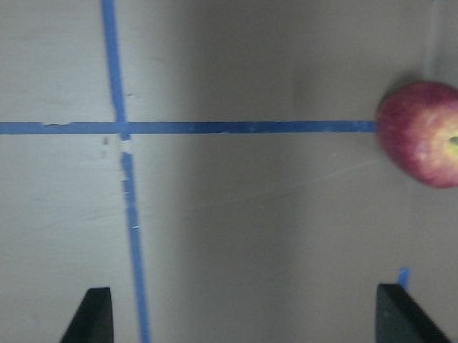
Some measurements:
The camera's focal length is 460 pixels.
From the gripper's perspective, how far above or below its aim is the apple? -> Up: 3.9 centimetres
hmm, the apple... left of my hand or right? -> Right
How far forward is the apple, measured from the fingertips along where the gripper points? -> 15.3 centimetres
